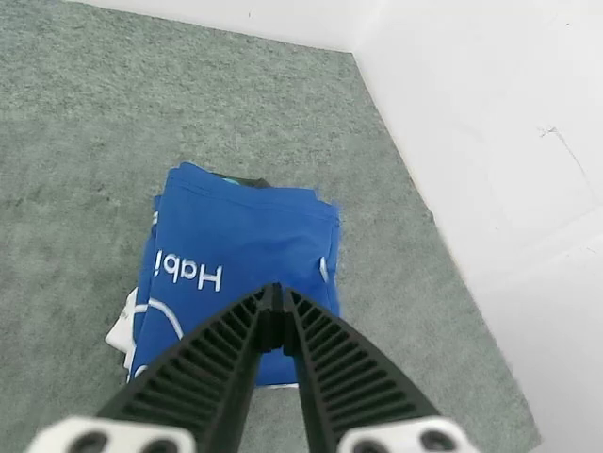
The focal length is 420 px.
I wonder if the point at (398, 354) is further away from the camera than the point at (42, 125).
Yep

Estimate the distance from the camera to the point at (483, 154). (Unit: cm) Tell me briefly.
About 51.7 cm.

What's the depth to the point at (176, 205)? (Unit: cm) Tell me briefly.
Roughly 33.5 cm from the viewpoint.

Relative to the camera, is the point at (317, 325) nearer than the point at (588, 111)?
Yep

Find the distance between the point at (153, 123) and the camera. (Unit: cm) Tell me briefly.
Estimated at 44.0 cm.

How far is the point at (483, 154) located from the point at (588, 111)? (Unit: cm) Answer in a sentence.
It's about 11.9 cm.

